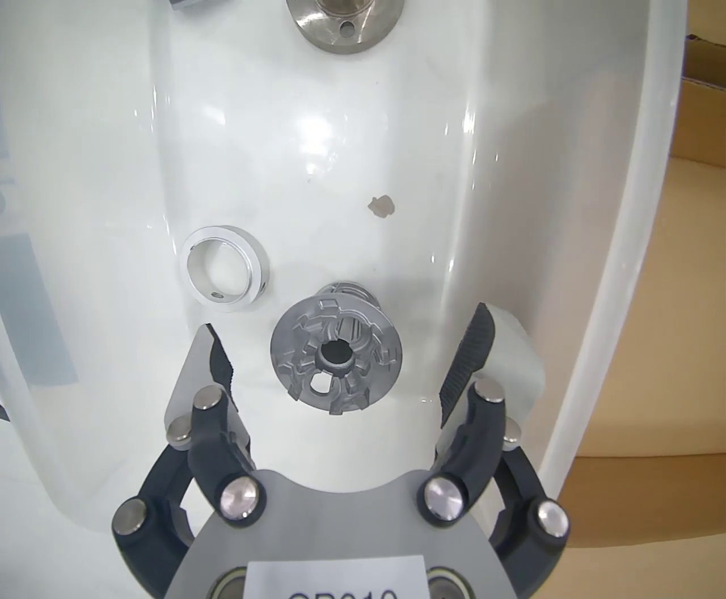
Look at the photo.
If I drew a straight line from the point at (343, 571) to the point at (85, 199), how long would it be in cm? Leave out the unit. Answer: 22.9
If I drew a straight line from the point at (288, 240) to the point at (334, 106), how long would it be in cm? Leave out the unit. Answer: 7.7
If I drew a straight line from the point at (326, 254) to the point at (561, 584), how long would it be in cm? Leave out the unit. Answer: 24.0
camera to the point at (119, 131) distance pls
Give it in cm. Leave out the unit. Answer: 14.9
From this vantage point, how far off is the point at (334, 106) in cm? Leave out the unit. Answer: 13.9
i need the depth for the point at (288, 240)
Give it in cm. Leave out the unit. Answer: 16.3
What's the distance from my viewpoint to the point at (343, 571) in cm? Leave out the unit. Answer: 4.8
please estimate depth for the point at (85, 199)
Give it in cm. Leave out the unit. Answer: 16.2
